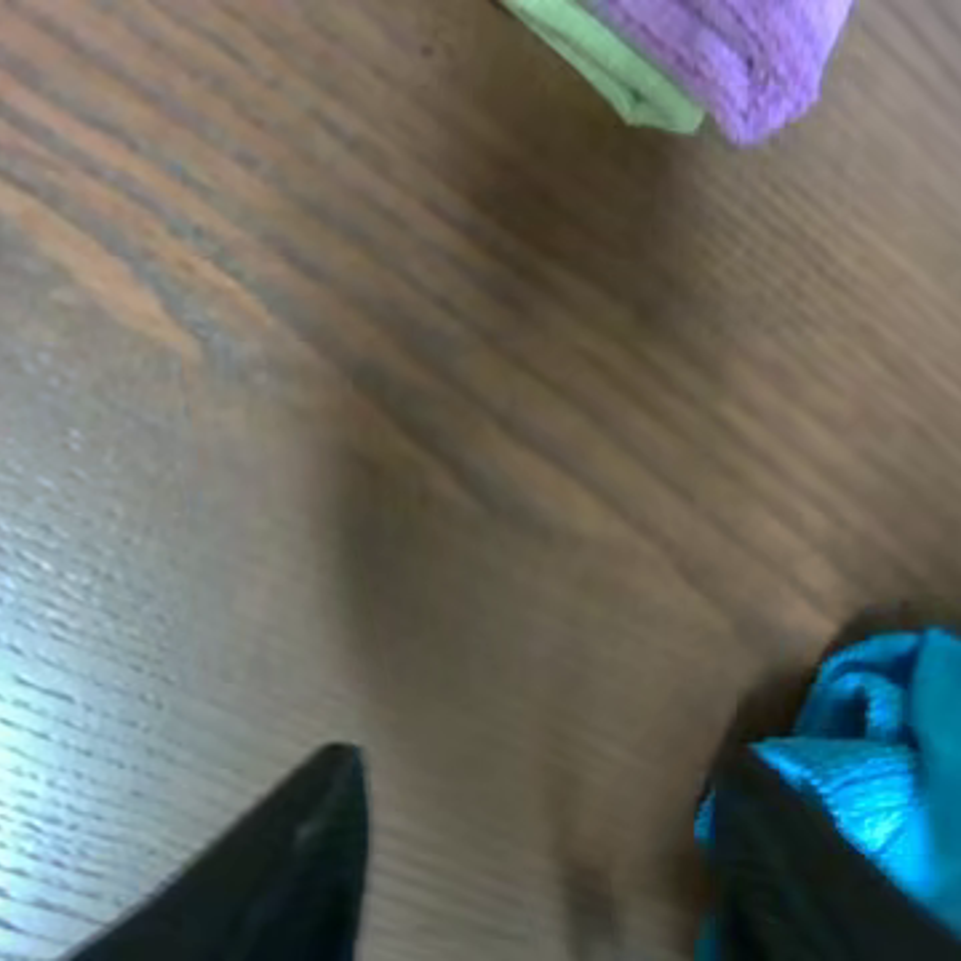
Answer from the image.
the purple cloth at pixel 740,49 left or right of hand: Right
fingertip-to-light green cloth at pixel 615,68 distance: 186 mm
the purple cloth at pixel 740,49 observed depth: 201 mm
Camera frame vertical offset sign from the gripper axis for the purple cloth at pixel 740,49: Up
